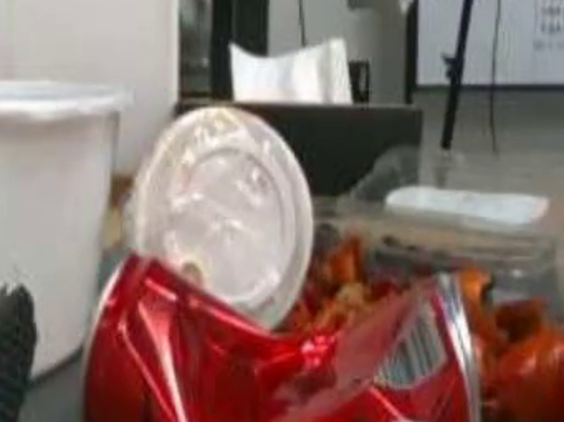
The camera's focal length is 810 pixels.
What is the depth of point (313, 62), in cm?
79.2
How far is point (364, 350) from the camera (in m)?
0.28
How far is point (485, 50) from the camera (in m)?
2.72
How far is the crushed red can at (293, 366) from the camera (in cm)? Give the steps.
True span ≈ 12.8 cm
Endpoints: (86, 351), (477, 380)
Span in the image = √((477 - 86)² + (380 - 351)²) = 392 px
Depth = focal length · true span / span in the image = 810 · 12.8 / 392 = 26.4 cm
